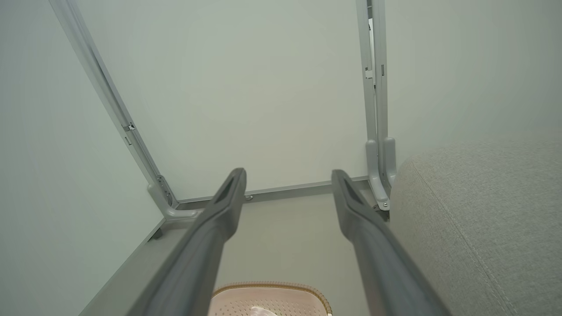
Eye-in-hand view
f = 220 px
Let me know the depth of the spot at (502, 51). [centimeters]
63.0cm
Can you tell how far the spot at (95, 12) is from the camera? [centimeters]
74.2cm
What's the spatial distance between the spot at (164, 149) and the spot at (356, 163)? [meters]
0.842m
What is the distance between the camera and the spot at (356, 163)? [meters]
0.871m
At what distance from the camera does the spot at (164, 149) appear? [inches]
37.8in
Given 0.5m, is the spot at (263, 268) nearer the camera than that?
no
